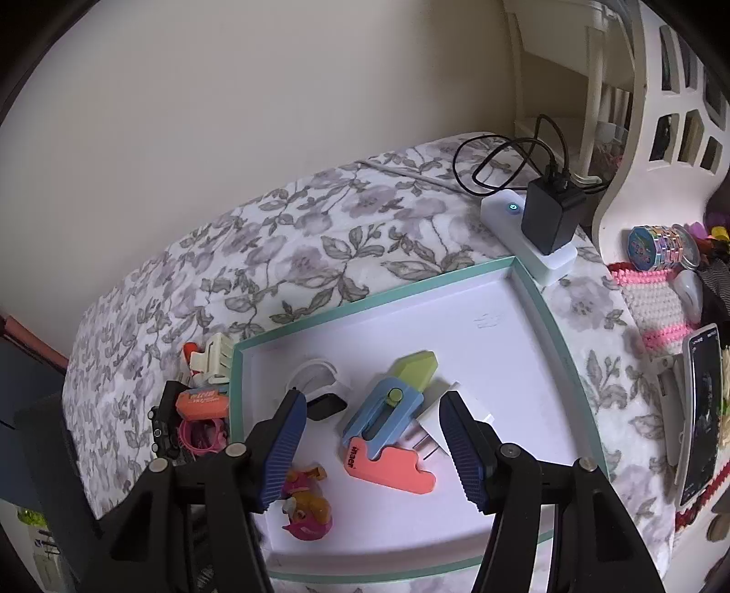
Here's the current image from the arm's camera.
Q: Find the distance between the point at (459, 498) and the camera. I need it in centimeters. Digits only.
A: 17.6
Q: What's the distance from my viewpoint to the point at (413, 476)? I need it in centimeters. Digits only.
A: 17.6
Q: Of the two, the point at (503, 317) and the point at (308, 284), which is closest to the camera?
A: point at (503, 317)
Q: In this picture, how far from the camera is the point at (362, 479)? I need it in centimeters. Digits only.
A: 20.2
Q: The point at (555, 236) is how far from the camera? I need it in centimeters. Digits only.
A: 19.3
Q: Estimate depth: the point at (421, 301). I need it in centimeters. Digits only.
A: 25.8
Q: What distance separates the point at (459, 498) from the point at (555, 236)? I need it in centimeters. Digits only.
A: 22.6
